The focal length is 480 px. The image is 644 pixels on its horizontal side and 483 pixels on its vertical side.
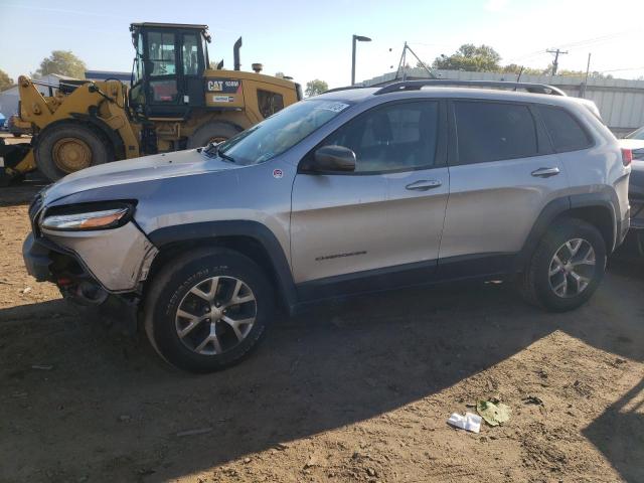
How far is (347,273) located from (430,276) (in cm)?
74

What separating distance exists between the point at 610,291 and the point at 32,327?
5461 millimetres

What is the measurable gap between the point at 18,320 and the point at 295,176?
2583 millimetres

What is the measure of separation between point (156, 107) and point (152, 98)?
7.3 inches

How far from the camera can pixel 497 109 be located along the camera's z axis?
4016 millimetres

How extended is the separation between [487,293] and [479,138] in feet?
5.66

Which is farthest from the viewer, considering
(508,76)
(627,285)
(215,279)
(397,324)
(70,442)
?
(508,76)

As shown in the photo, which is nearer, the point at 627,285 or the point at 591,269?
the point at 591,269

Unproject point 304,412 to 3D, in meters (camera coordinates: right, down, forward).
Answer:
(-0.11, 1.03, 2.91)

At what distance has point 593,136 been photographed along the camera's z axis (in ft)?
14.0

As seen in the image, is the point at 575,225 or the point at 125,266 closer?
the point at 125,266

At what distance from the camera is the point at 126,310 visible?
3020mm

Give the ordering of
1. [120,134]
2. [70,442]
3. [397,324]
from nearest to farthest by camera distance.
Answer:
[70,442] < [397,324] < [120,134]

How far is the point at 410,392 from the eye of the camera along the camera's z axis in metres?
3.14

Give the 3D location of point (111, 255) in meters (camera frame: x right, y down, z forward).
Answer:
(-1.25, 0.08, 2.88)

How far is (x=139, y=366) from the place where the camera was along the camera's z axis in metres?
3.35

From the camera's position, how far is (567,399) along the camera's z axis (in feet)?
10.2

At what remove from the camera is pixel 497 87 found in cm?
423

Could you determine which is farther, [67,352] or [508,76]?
[508,76]

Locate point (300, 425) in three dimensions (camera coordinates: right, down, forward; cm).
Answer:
(-13, 106, 279)

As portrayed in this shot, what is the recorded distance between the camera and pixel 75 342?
11.8ft

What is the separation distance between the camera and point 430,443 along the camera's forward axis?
2.68 metres

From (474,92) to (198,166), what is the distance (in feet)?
7.58
